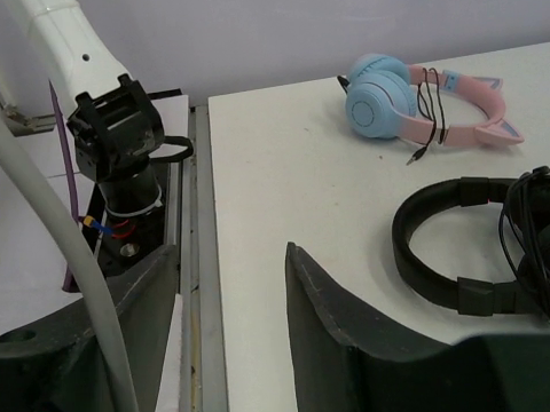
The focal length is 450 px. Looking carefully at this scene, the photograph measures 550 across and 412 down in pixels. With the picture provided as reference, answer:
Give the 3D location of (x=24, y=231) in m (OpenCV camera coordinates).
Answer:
(-0.298, 0.031, 0.515)

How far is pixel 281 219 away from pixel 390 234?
0.113 metres

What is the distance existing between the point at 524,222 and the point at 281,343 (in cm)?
21.4

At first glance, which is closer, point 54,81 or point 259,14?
point 54,81

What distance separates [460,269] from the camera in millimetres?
410

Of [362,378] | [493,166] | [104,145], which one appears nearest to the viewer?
[362,378]

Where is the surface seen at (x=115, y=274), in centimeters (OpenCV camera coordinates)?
(-16.1, 6.9, 44.4)

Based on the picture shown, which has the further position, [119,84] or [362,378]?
[119,84]

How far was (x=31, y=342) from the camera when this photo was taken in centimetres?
6.6

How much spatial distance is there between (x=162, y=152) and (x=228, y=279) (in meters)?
0.234

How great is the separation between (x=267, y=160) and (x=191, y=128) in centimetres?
17.5

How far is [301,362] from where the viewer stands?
11.0cm

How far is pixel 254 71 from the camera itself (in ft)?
2.481

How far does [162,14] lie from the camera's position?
2.225 feet

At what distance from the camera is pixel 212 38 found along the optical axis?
0.713 metres

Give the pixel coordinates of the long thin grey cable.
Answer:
(8,155)

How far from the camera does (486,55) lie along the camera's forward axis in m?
0.756

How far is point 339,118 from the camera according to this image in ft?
2.104
